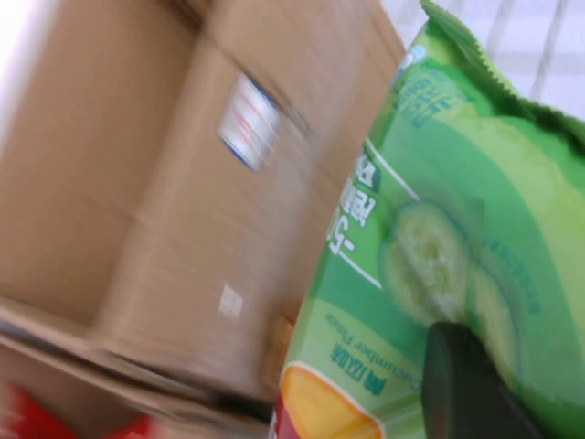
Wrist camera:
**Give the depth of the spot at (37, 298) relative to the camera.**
39.1 cm

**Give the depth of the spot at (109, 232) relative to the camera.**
43.2 cm

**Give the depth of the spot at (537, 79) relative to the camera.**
38.6 cm

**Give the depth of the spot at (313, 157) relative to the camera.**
34.9 cm

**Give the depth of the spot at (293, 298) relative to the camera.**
36.4 cm

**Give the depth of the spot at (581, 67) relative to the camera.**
37.1 cm

